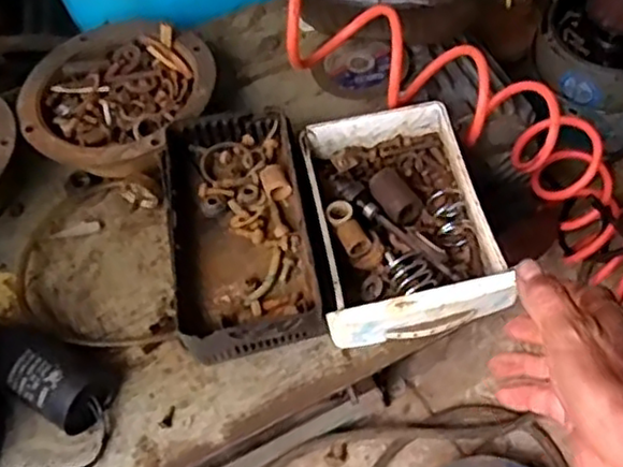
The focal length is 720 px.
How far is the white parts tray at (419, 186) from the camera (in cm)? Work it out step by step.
Edge pixels: (383, 110), (427, 338)
Actual size ≈ 16.9 cm
Size in pixels = √((427 − 383)² + (338 − 110)²) = 232 px
Distance = focal length × actual size / size in pixels = 720 × 16.9 / 232 = 52.4 cm
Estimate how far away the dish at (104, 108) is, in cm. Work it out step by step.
Edge pixels: (17, 97), (212, 96)
Actual size ≈ 15.9 cm
Size in pixels = √((212 − 17)² + (97 − 96)²) = 195 px
Distance = focal length × actual size / size in pixels = 720 × 15.9 / 195 = 58.7 cm
